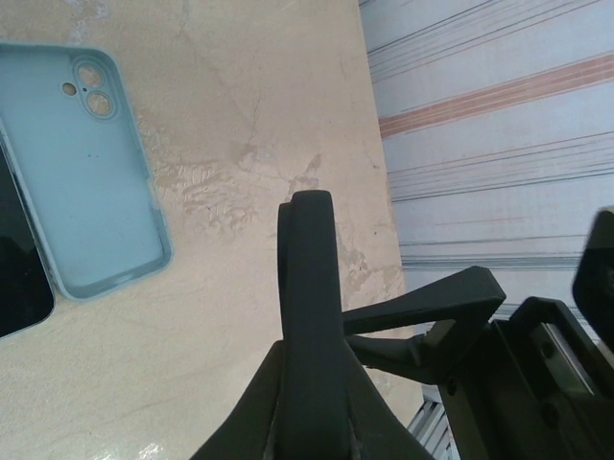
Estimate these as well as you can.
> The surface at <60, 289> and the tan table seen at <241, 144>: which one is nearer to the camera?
surface at <60, 289>
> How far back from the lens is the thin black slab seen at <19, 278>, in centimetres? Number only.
19.7
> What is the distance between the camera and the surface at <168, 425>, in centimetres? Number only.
26.3
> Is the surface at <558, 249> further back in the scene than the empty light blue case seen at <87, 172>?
yes
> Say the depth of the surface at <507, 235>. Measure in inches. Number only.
20.4
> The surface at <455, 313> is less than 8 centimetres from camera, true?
no
